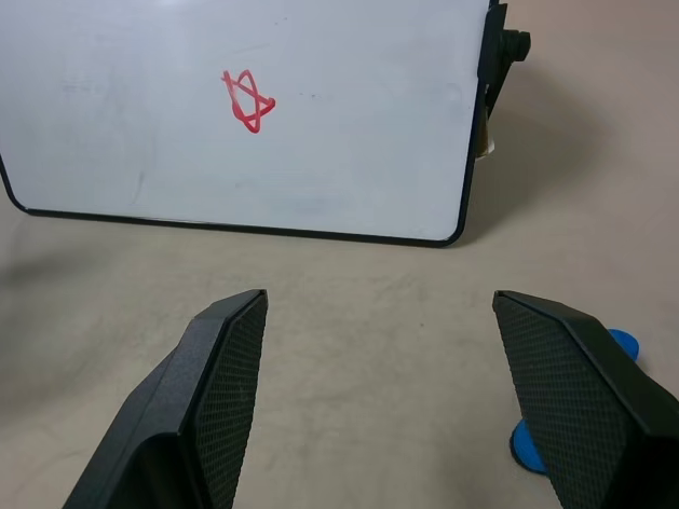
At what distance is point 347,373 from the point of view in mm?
200

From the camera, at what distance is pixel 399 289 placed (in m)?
0.237

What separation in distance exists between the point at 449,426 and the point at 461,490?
2.5 centimetres

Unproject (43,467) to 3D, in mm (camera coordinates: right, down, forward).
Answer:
(-120, 86, 168)

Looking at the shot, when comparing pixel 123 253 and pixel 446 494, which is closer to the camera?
pixel 446 494

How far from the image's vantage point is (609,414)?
0.205 feet

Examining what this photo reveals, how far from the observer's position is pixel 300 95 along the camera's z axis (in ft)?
0.765

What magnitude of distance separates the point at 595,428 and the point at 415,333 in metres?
0.151

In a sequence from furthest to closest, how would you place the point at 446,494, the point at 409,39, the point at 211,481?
the point at 409,39
the point at 446,494
the point at 211,481

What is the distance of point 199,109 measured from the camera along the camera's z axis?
0.799 feet

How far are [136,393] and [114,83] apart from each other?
238 millimetres

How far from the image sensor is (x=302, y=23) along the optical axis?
0.219m

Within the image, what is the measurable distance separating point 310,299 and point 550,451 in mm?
166

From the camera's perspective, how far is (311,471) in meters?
0.167

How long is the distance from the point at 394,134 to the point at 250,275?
0.114 m

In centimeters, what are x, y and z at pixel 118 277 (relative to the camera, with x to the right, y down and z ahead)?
(-12.9, 1.4, 24.6)

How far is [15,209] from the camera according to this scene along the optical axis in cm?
29.0

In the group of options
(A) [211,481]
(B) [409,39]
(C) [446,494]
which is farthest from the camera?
(B) [409,39]

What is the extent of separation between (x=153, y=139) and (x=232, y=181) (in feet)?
0.175

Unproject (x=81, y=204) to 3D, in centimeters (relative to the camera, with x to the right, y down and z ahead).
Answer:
(-17.1, -3.3, 27.8)

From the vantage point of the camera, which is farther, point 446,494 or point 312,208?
point 312,208

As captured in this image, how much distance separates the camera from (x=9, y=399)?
7.46 inches

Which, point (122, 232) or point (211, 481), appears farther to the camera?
point (122, 232)
